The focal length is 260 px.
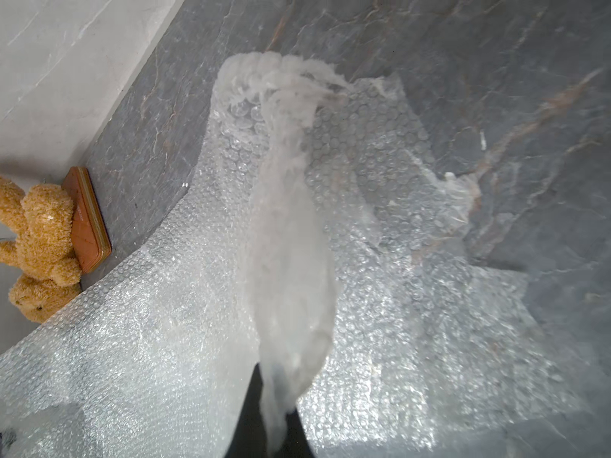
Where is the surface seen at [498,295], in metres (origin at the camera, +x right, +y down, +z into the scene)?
(0.152, 0.050, 0.227)

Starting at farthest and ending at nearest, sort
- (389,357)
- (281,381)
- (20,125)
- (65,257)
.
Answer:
(65,257) → (20,125) → (389,357) → (281,381)

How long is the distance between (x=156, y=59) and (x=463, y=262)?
19.23 inches

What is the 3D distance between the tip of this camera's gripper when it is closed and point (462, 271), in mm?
200

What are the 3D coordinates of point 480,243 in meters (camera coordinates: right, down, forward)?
(0.141, 0.011, 0.230)

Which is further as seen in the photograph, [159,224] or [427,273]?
[159,224]

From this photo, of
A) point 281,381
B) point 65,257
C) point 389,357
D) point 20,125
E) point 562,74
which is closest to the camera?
point 281,381

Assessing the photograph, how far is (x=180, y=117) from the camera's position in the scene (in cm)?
36.7

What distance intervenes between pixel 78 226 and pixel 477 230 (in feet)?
2.08

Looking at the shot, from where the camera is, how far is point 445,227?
0.24 meters

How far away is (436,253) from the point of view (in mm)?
242

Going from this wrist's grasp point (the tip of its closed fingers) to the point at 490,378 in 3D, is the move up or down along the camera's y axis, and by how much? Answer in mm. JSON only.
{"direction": "down", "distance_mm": 64}

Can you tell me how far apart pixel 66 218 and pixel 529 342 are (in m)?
0.67

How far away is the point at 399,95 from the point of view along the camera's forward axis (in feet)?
0.81

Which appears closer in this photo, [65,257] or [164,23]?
[164,23]

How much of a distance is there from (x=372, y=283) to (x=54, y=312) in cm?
63.2

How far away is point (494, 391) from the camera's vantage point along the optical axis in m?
0.23

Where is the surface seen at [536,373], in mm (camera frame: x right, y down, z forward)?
(174, 103, 219)

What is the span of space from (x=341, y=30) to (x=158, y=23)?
0.32 metres

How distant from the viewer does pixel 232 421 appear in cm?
33.9

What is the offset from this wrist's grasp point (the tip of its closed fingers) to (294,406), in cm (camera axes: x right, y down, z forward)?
(0.8, -0.4, -2.2)

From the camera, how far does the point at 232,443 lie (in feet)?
0.19

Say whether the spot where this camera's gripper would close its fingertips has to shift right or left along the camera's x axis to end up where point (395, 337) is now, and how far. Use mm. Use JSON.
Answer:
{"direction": "right", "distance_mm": 95}

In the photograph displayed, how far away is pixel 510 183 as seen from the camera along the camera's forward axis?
22.1 cm

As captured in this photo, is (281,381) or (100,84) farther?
(100,84)

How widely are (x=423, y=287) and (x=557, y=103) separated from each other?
158mm

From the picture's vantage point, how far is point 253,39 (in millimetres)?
310
